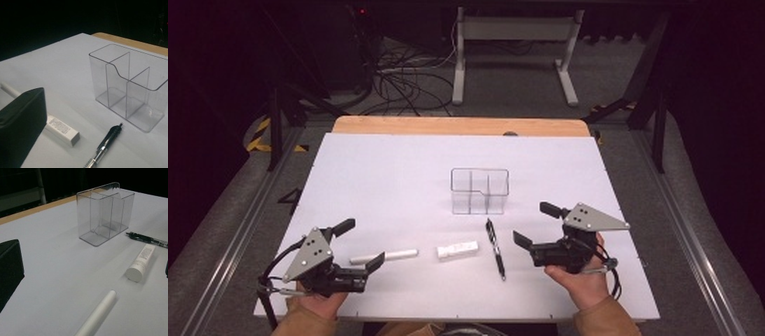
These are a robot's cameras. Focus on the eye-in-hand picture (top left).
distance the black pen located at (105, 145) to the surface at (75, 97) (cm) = 14
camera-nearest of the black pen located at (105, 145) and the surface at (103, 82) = black pen located at (105, 145)
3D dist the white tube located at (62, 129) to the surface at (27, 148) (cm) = 17
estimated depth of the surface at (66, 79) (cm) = 40
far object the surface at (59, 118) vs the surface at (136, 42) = surface at (136, 42)
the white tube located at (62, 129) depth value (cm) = 24
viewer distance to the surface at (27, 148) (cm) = 7
